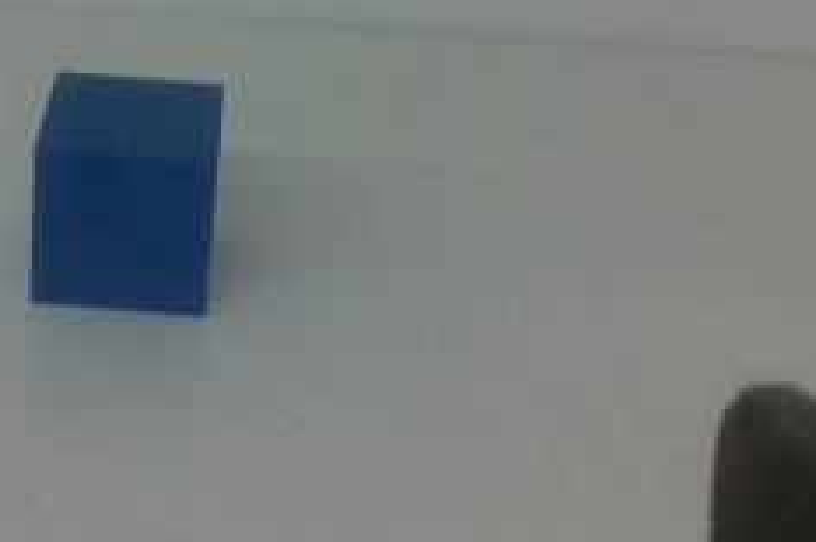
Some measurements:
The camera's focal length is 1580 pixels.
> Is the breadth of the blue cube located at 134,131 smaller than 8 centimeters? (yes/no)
yes
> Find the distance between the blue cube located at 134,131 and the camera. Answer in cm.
44.7 centimeters
